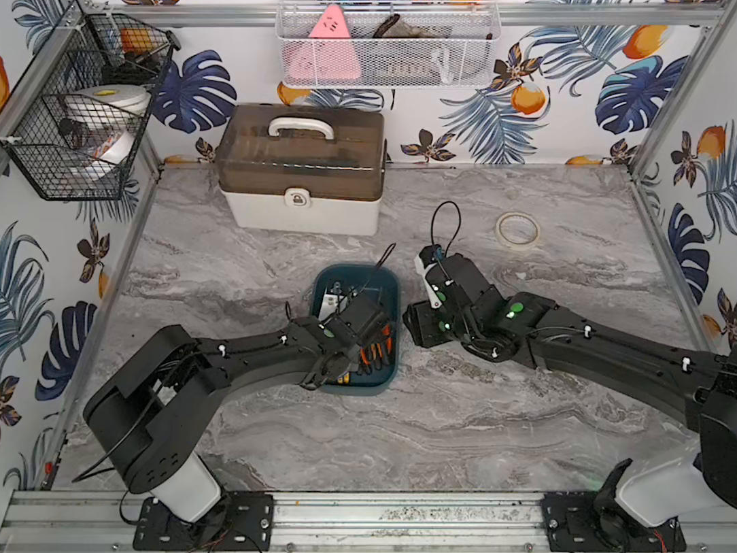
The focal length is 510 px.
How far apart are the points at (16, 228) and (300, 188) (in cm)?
46.1
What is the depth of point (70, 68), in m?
0.950
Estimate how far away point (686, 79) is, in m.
1.047
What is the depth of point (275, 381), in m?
0.586
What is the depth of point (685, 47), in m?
1.019
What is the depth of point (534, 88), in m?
1.094
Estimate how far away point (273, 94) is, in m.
1.108
